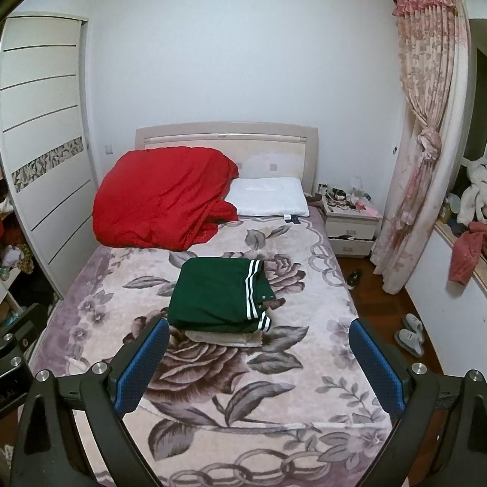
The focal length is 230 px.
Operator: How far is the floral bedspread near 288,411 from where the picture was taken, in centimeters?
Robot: It's about 69.1 centimeters away.
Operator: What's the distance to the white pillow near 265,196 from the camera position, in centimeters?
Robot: Roughly 174.5 centimeters from the viewpoint.
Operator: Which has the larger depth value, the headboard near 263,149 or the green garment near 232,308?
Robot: The headboard is further.
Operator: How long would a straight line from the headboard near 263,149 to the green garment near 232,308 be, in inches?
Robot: Close to 50.3 inches.
